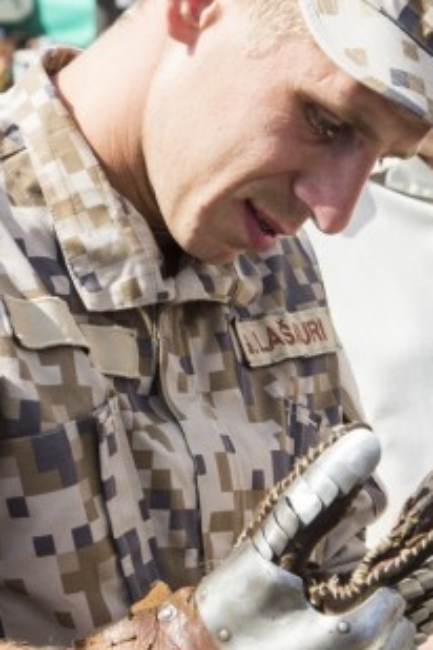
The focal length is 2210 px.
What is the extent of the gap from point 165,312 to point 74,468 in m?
0.25

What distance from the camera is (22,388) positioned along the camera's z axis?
6.43 ft

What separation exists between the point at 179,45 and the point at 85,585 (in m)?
0.51

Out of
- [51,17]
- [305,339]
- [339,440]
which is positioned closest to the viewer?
[339,440]

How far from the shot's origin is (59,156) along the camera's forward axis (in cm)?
212

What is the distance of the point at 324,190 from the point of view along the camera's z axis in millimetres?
2041

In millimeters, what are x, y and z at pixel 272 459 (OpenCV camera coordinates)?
(56, 136, 2232)

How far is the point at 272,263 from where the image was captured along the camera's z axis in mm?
2425

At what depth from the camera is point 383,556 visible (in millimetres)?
1914

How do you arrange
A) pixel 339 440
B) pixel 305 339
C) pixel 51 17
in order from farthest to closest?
pixel 51 17, pixel 305 339, pixel 339 440

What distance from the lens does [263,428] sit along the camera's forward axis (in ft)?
7.39

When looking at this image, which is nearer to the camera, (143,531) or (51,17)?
(143,531)

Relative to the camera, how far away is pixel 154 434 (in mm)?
2090

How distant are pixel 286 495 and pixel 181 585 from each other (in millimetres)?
305

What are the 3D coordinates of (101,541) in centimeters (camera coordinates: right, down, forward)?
(-10, 20, 202)

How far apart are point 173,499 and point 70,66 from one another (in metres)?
0.46

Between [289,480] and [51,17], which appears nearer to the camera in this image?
[289,480]

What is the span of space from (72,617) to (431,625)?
1.08 ft

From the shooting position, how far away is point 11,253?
202 cm

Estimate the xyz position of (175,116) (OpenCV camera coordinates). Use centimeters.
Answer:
(-4, -19, 206)

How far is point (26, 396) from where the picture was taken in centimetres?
196

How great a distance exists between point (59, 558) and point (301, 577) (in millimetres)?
261
